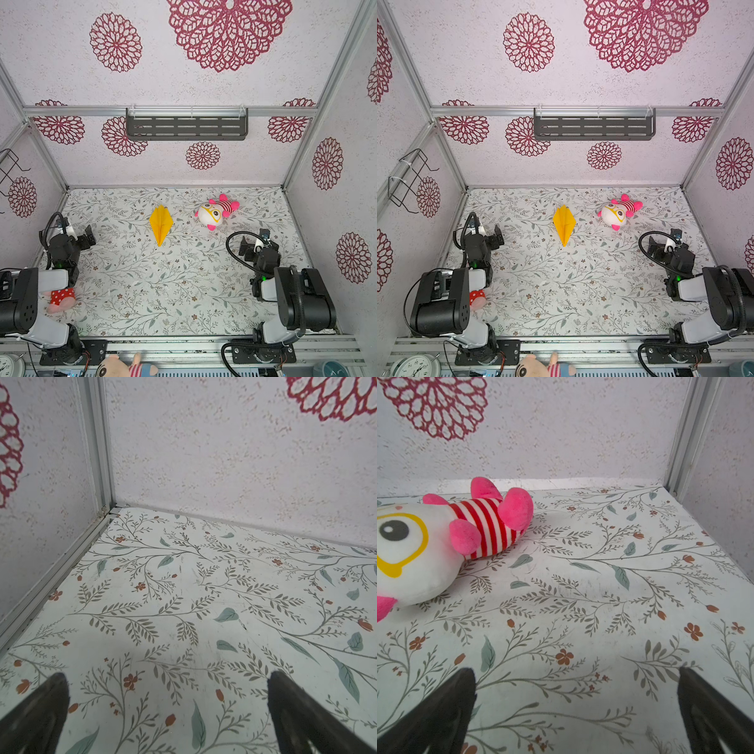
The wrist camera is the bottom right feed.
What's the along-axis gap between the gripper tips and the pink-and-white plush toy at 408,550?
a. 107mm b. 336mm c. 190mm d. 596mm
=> a. 107mm
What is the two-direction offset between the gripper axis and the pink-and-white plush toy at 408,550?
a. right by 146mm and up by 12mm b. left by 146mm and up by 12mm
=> b. left by 146mm and up by 12mm
